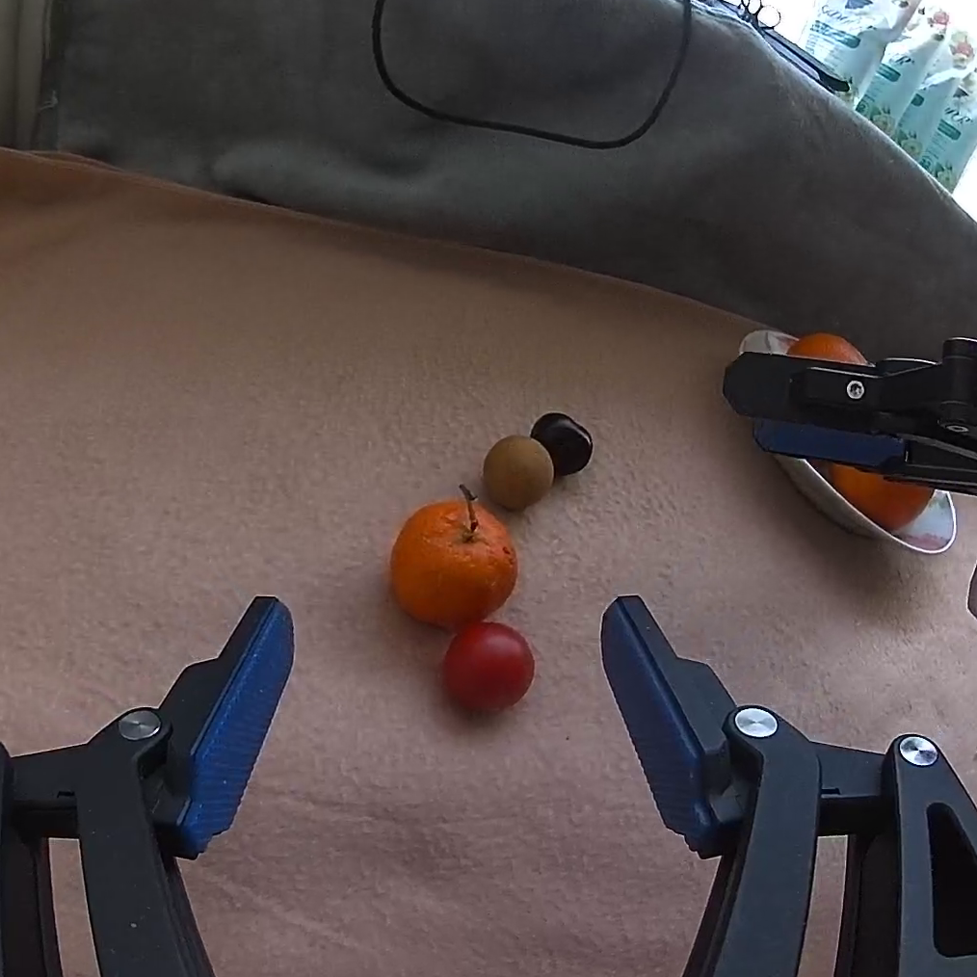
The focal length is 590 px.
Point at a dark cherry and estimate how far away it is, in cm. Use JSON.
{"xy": [563, 442], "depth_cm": 22.1}
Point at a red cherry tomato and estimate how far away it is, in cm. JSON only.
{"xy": [488, 665], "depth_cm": 14.7}
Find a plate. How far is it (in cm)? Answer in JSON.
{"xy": [826, 488], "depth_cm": 23.6}
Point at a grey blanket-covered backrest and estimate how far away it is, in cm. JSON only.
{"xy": [461, 102], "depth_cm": 26.0}
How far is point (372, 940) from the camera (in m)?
0.100
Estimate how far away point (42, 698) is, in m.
0.114
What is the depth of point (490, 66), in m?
0.246
